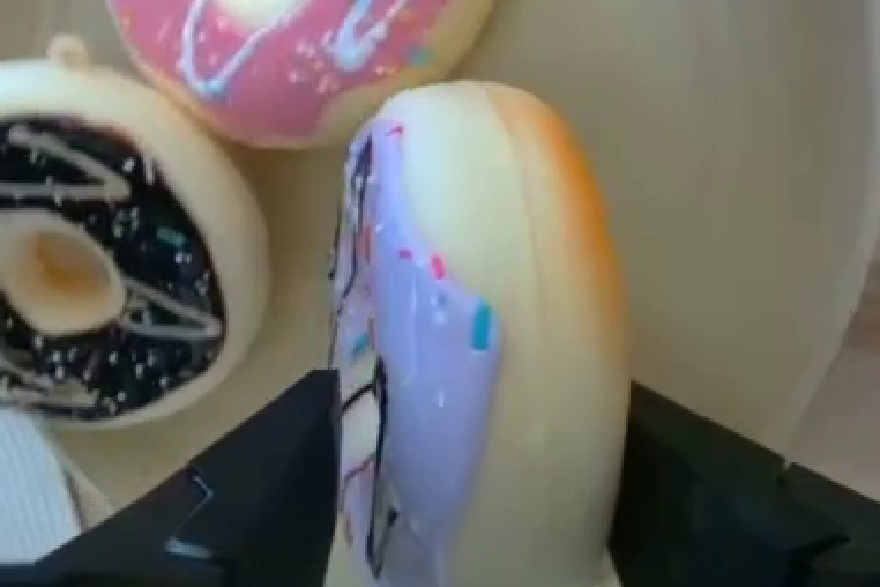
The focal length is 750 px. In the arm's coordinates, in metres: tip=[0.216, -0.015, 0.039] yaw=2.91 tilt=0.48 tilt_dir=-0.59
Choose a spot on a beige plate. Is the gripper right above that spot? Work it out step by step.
Beige plate: pixel (689, 21)
Where the gripper would land: (478, 413)
Offset right in the picture: about 0.021 m
Offset up in the picture: about 0.058 m
Picture right, in the arm's axes = (cos(yaw), sin(yaw)) = (cos(2.91), sin(2.91)) = (-0.973, 0.230)
Picture up, in the arm's axes = (-sin(yaw), cos(yaw)) = (-0.230, -0.973)
Move = offset right * picture right + offset up * picture up = 0.021 * (-0.973, 0.230) + 0.058 * (-0.230, -0.973) = (-0.034, -0.052) m
New position = tip + move = (0.216, -0.015) + (-0.034, -0.052) = (0.182, -0.067) m
Distance to move = sqrt((-0.034)^2 + (-0.052)^2) = 0.062 m
Lined up (within 0.02 m)? 0.062 >= 0.02, so no
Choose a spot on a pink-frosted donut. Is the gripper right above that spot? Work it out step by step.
Pink-frosted donut: pixel (282, 51)
Where the gripper would land: (478, 413)
Offset right in the picture: about -0.038 m
Offset up in the picture: about 0.053 m
Picture right, in the arm's axes = (cos(yaw), sin(yaw)) = (cos(2.91), sin(2.91)) = (-0.973, 0.230)
Picture up, in the arm's axes = (-sin(yaw), cos(yaw)) = (-0.230, -0.973)
Move = offset right * picture right + offset up * picture up = -0.038 * (-0.973, 0.230) + 0.053 * (-0.230, -0.973) = (0.025, -0.060) m
New position = tip + move = (0.216, -0.015) + (0.025, -0.060) = (0.241, -0.075) m
Distance to move = sqrt(0.025^2 + (-0.060)^2) = 0.065 m
Lined up (within 0.02 m)? 0.065 >= 0.02, so no
